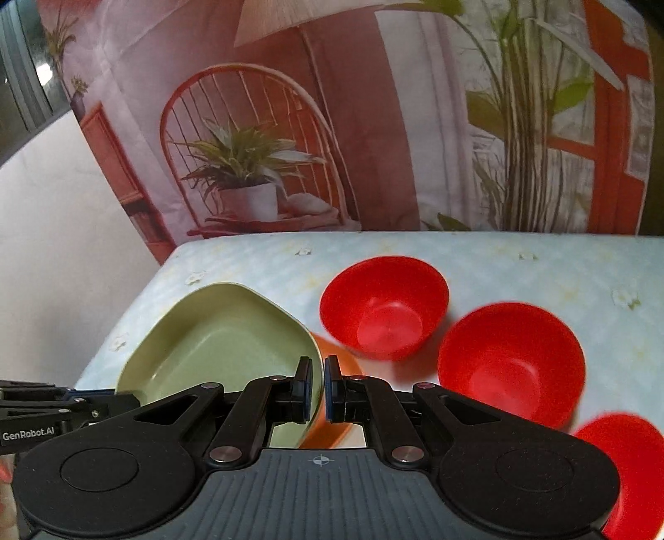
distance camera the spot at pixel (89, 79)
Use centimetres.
Depth: 49.1 centimetres.
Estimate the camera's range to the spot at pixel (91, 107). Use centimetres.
56.1 centimetres from the camera.
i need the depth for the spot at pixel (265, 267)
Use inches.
Maybe 18.6 inches.
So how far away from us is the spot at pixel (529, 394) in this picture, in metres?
Its depth is about 0.207 metres.
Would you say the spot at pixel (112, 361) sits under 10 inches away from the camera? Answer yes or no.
No
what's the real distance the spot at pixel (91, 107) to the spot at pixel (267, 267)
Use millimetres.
Somewhere around 706 millimetres.
